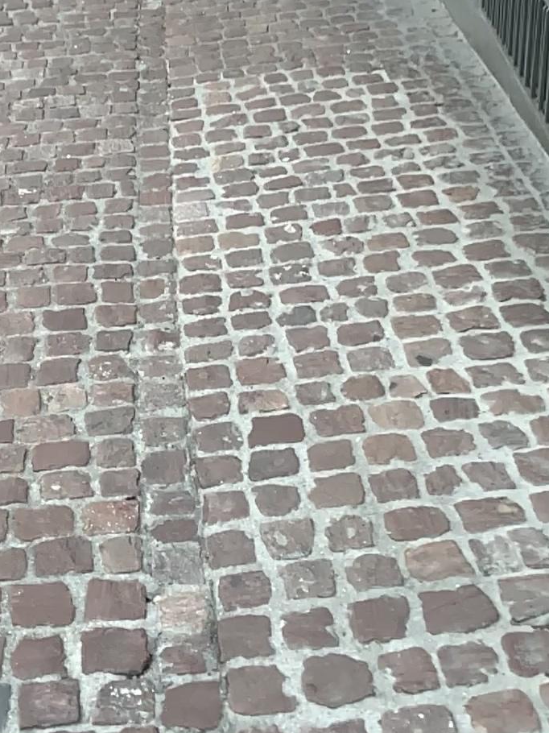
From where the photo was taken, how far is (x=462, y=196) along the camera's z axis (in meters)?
3.37

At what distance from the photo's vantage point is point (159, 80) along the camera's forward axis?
4254mm

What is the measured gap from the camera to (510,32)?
3776 millimetres

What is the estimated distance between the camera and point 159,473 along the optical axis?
247 cm

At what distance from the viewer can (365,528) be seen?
2.30m

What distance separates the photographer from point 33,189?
3577 millimetres

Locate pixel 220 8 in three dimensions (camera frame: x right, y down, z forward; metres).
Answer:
(-0.20, -1.37, 4.82)

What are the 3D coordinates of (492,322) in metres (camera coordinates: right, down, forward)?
(0.47, -0.10, 2.83)

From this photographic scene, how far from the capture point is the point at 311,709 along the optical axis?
1.97 m

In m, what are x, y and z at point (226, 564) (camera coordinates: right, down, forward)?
(-0.08, 0.34, 2.26)

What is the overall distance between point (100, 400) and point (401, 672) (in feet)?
3.09

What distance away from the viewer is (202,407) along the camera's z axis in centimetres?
265

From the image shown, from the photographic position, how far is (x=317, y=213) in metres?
3.35
